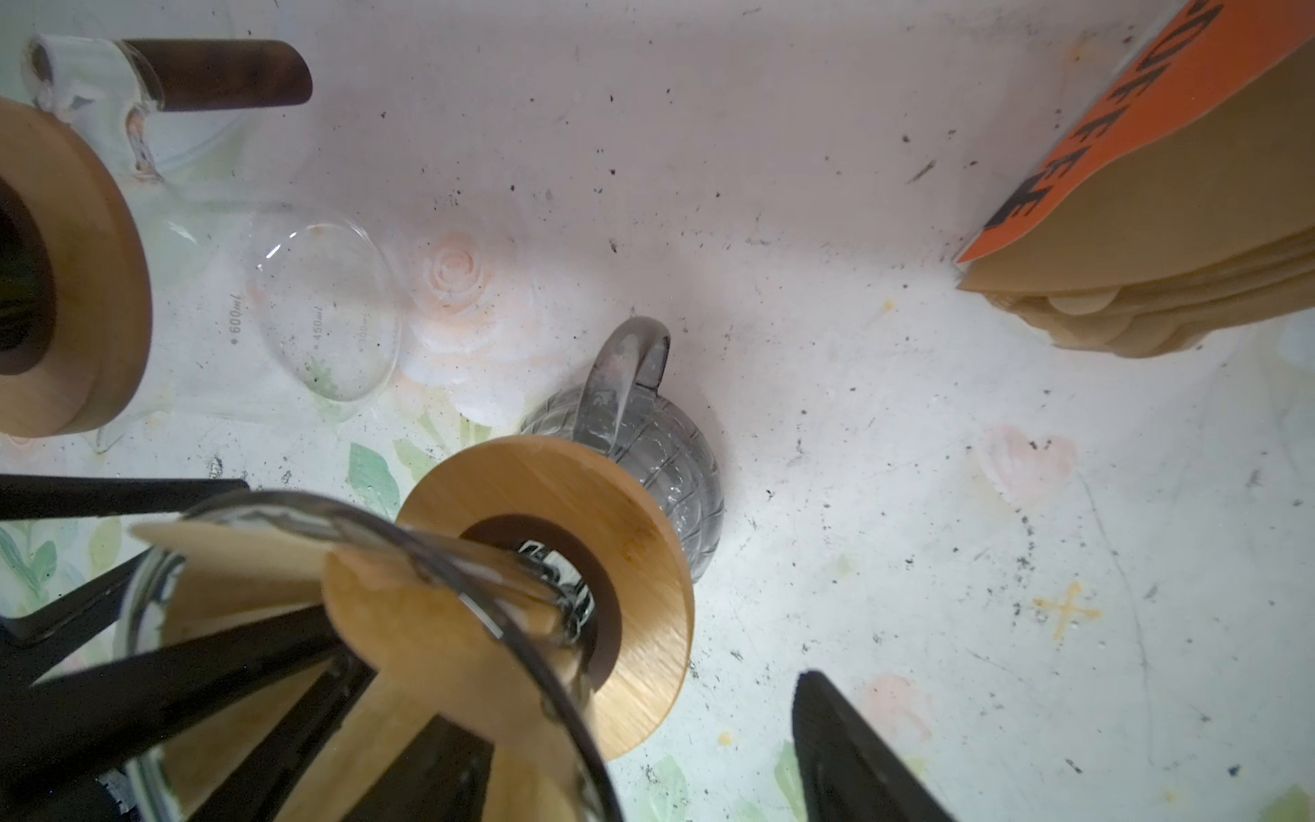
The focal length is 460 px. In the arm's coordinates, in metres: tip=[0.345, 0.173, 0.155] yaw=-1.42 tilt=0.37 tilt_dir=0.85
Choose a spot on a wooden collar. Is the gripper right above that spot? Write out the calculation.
Wooden collar: at (627, 569)
Going straight down, the gripper lands at: (671, 604)
Offset right in the picture ≈ -0.012 m
Offset up in the picture ≈ 0.008 m
Picture right, in the arm's axes = (cos(yaw), sin(yaw)) = (cos(-1.42), sin(-1.42)) = (0.150, -0.989)
Picture up, in the arm's axes = (-sin(yaw), cos(yaw)) = (0.989, 0.150)
Move = offset right × picture right + offset up × picture up = -0.012 × (0.150, -0.989) + 0.008 × (0.989, 0.150) = (0.006, 0.013) m
New position = tip + move = (0.345, 0.173) + (0.006, 0.013) = (0.351, 0.186) m
Length of the move = √(0.006² + 0.013²) = 0.014 m
Lined up (within 0.02 m)? 0.014 < 0.02, so yes
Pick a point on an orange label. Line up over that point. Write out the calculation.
Orange label: at (1142, 117)
Going straight down, the gripper lands at: (671, 604)
Offset right in the picture ≈ 0.129 m
Offset up in the picture ≈ 0.128 m
Picture right, in the arm's axes = (cos(yaw), sin(yaw)) = (cos(-1.42), sin(-1.42)) = (0.150, -0.989)
Picture up, in the arm's axes = (-sin(yaw), cos(yaw)) = (0.989, 0.150)
Move = offset right × picture right + offset up × picture up = 0.129 × (0.150, -0.989) + 0.128 × (0.989, 0.150) = (0.146, -0.108) m
New position = tip + move = (0.345, 0.173) + (0.146, -0.108) = (0.491, 0.065) m
Length of the move = √(0.146² + (-0.108)²) = 0.182 m
Lined up before the move (within 0.02 m)? 0.182 ≥ 0.02, so no
